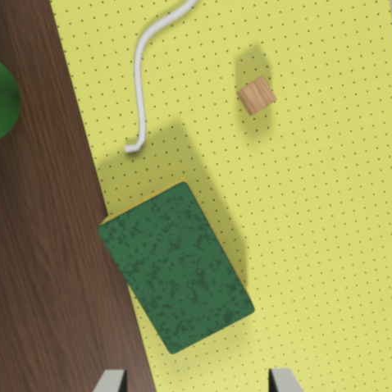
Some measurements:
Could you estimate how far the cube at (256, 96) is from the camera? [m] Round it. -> 0.29 m.
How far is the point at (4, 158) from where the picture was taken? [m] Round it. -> 0.31 m.
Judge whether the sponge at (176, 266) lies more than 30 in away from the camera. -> No.
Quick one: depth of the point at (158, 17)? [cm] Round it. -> 30 cm.
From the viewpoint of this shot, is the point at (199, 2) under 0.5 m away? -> Yes.
